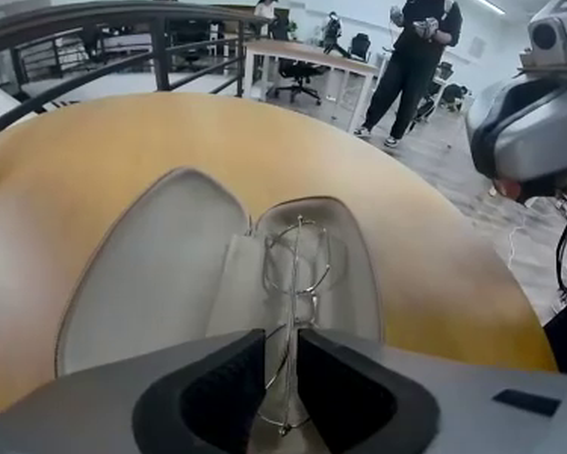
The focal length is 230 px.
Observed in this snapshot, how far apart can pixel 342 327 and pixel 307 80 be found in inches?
133.31

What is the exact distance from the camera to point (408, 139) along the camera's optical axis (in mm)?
2499

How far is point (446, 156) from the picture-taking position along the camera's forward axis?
2385 millimetres

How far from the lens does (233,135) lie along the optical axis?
29.9 centimetres

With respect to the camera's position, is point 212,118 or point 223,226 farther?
point 212,118

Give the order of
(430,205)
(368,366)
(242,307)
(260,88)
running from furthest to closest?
1. (260,88)
2. (430,205)
3. (242,307)
4. (368,366)

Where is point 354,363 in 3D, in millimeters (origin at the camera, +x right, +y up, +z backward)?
(23, -45, -67)

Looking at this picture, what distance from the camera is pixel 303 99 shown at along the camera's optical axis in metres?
2.877

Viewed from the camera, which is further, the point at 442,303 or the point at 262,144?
the point at 262,144

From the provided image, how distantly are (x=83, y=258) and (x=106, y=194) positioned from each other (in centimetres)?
7.6

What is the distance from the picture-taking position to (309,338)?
9.1 cm

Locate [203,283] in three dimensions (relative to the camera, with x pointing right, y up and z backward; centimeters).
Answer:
(-5.0, -3.6, -13.8)

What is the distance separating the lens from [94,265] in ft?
0.287

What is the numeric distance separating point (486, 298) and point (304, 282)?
0.184 m

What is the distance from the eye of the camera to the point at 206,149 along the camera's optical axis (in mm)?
266

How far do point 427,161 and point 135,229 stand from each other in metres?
2.722

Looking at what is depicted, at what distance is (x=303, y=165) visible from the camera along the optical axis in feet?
0.885
